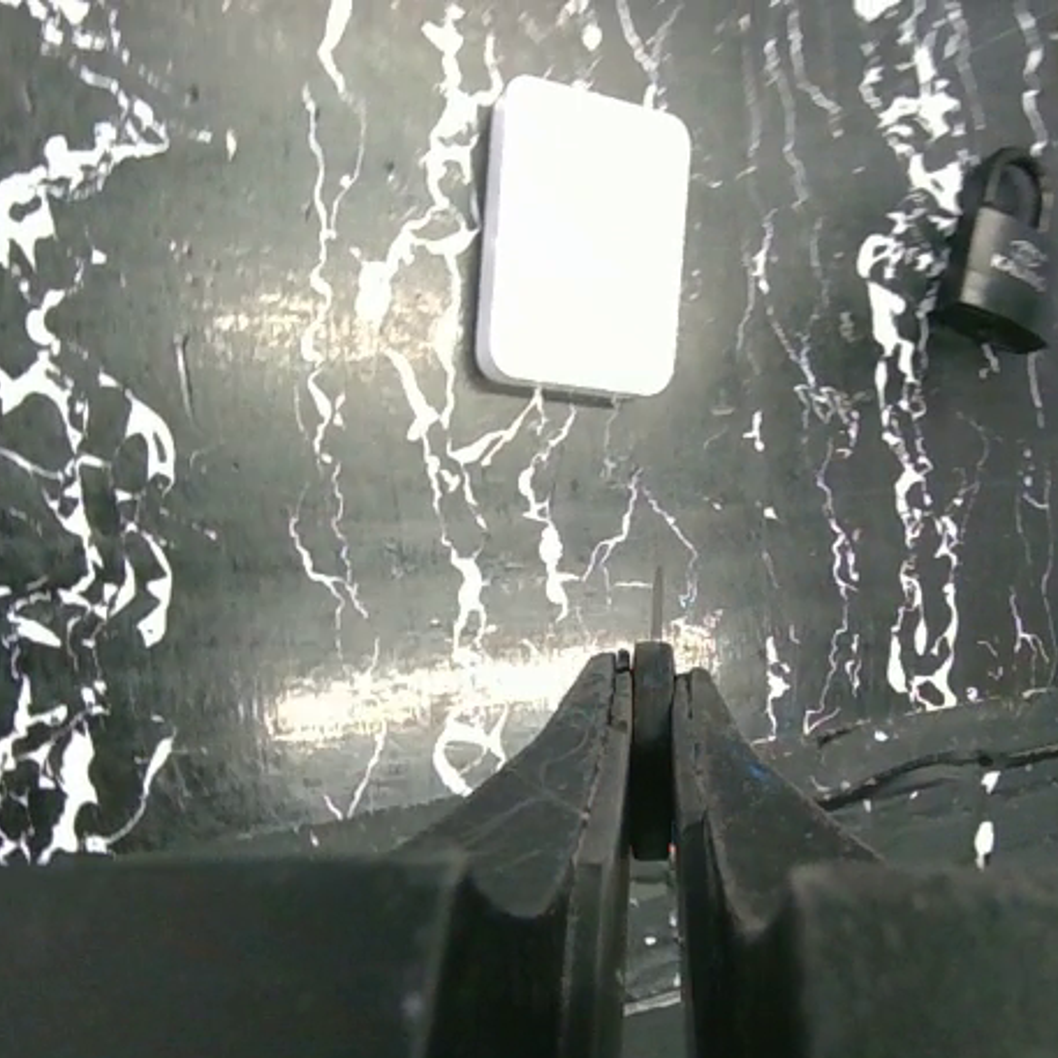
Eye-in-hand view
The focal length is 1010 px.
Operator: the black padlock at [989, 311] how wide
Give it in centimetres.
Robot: 4.5 centimetres
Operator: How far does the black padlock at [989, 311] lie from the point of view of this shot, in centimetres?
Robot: 43.3 centimetres
